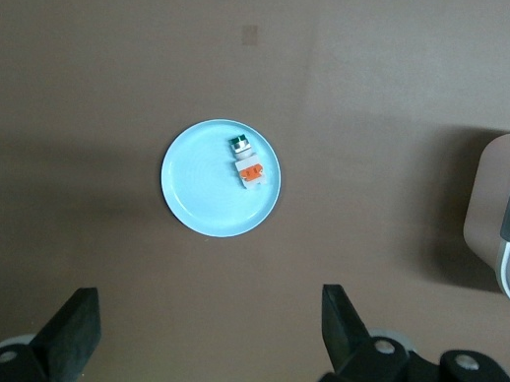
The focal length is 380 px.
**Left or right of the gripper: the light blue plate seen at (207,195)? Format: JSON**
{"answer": "left"}

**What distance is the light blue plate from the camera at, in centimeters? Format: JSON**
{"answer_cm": 60.4}

